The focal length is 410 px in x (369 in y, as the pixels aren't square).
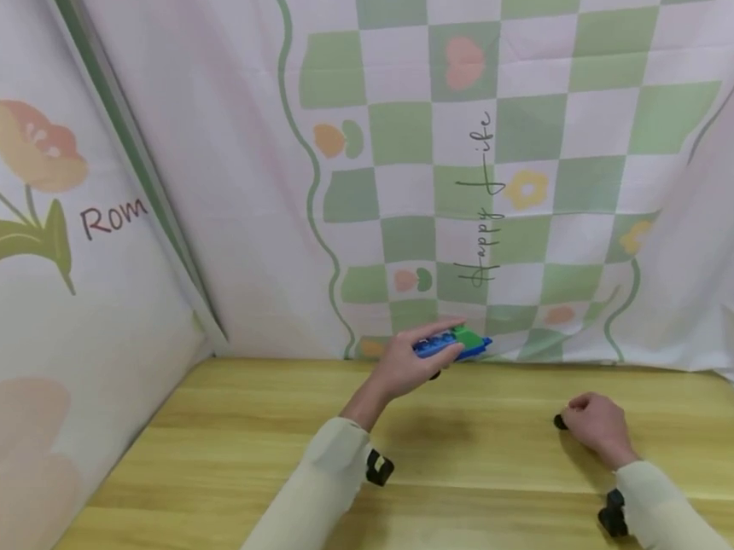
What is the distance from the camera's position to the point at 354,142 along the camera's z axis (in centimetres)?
53.9

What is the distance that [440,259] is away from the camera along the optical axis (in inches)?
25.22

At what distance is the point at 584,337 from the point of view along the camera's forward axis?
0.70 meters

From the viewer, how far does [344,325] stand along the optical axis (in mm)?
766

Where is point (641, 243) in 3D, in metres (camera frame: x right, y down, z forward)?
(0.396, -0.051, 0.555)

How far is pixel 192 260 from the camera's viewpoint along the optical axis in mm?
730

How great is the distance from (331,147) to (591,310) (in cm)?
50.6

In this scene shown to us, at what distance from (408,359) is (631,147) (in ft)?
1.33

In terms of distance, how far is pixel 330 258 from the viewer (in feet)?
2.19

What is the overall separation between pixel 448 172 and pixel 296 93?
0.22 m

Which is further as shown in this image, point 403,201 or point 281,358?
point 281,358

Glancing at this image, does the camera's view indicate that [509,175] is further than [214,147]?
No

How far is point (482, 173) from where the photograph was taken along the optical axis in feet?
1.73

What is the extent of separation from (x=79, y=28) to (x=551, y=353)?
867mm

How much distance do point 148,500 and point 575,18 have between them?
34.50 inches

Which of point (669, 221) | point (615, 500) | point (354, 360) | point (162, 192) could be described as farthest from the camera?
point (354, 360)

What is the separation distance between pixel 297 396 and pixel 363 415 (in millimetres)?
315

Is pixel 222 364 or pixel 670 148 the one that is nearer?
pixel 670 148

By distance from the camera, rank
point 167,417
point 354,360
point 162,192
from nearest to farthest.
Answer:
1. point 162,192
2. point 167,417
3. point 354,360

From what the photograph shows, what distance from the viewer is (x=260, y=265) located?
2.321ft

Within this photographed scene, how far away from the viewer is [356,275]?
679 millimetres

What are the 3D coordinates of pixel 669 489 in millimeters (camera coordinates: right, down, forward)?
(329, 260, 415)

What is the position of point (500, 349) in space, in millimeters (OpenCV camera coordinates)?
(249, 155, 737)
